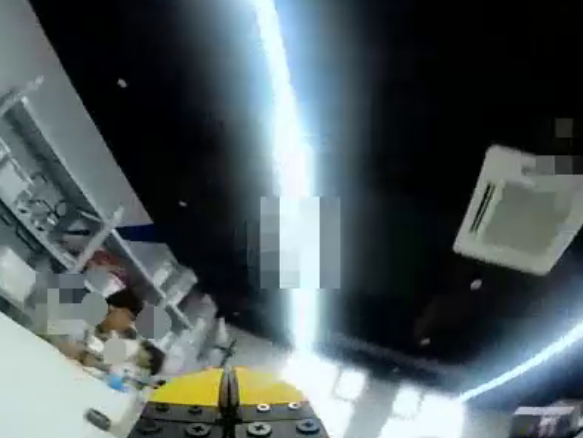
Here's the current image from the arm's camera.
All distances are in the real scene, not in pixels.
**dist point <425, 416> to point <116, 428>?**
16 ft

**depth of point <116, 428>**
2 ft

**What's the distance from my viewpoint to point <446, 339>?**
11 ft

